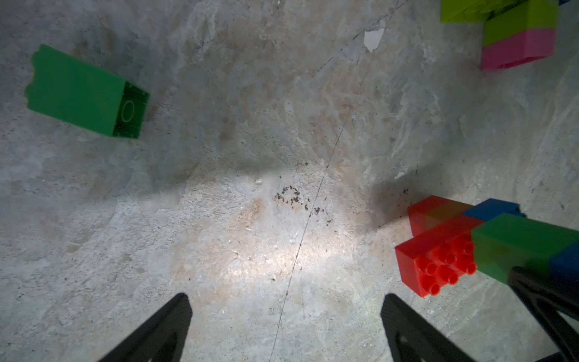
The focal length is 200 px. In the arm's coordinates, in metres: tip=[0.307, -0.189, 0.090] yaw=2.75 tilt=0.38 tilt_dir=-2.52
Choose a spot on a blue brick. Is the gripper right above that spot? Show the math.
Blue brick: pixel (491, 207)
Going straight down, the gripper lands at: (266, 232)
Offset right in the picture ≈ 0.173 m
Offset up in the picture ≈ 0.022 m
Picture right, in the arm's axes = (cos(yaw), sin(yaw)) = (cos(2.75), sin(2.75)) = (-0.924, 0.382)
Picture up, in the arm's axes = (-sin(yaw), cos(yaw)) = (-0.382, -0.924)
Move = offset right × picture right + offset up × picture up = 0.173 × (-0.924, 0.382) + 0.022 × (-0.382, -0.924) = (-0.168, 0.046) m
New position = tip + move = (0.307, -0.189) + (-0.168, 0.046) = (0.139, -0.143) m
Length of the move = √((-0.168)² + 0.046²) = 0.174 m
Lined up (within 0.02 m)? 0.174 ≥ 0.02, so no
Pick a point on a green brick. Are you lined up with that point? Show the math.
Green brick: pixel (513, 240)
Going straight down, the gripper lands at: (266, 232)
Offset right in the picture ≈ 0.147 m
Offset up in the picture ≈ 0.012 m (measured in the arm's xy plane; from this camera angle, the point appears below the landing spot)
Picture right, in the arm's axes = (cos(yaw), sin(yaw)) = (cos(2.75), sin(2.75)) = (-0.924, 0.382)
Picture up, in the arm's axes = (-sin(yaw), cos(yaw)) = (-0.382, -0.924)
Move = offset right × picture right + offset up × picture up = 0.147 × (-0.924, 0.382) + 0.012 × (-0.382, -0.924) = (-0.140, 0.045) m
New position = tip + move = (0.307, -0.189) + (-0.140, 0.045) = (0.167, -0.144) m
Length of the move = √((-0.140)² + 0.045²) = 0.147 m
Lined up (within 0.02 m)? 0.147 ≥ 0.02, so no
